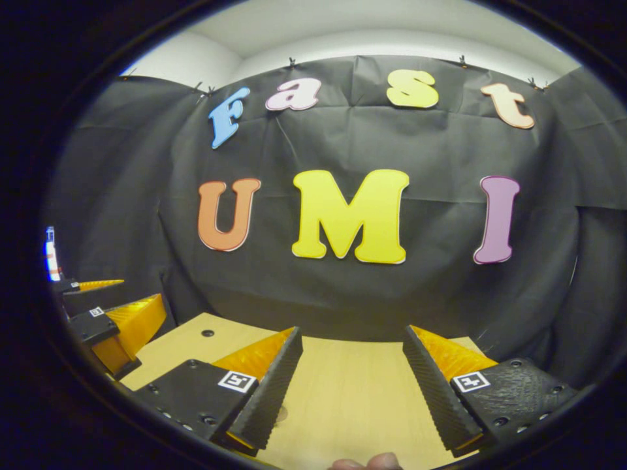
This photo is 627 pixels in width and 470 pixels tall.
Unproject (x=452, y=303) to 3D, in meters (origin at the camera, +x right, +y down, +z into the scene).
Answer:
(0.418, 0.243, 0.511)

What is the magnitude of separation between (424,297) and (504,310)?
12.73 inches

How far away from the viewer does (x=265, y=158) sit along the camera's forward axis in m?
0.693

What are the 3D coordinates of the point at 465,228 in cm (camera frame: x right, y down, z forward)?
(42.0, -2.4, 47.9)

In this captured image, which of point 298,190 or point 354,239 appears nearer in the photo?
point 354,239

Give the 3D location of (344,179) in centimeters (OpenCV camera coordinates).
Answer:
(8.6, -18.7, 59.7)

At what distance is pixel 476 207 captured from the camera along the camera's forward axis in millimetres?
463

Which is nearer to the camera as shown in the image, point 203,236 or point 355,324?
point 355,324

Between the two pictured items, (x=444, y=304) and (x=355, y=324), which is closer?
(x=444, y=304)

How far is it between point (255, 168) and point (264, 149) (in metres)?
0.081

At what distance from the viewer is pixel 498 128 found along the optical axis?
40.2 centimetres

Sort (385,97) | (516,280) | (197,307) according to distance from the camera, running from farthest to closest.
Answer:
(197,307), (385,97), (516,280)

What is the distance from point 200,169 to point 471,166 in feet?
3.351

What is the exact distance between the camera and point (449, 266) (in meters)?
0.507

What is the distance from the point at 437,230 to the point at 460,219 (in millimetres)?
78

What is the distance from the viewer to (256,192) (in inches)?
27.59

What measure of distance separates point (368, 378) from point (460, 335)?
0.369 m

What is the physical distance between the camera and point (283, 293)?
0.678m

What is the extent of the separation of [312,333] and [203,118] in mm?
1184

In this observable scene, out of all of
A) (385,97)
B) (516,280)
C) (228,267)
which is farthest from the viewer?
(228,267)

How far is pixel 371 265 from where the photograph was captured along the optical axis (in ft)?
1.899

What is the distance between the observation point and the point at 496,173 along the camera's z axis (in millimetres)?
429

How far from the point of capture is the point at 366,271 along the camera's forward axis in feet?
1.918
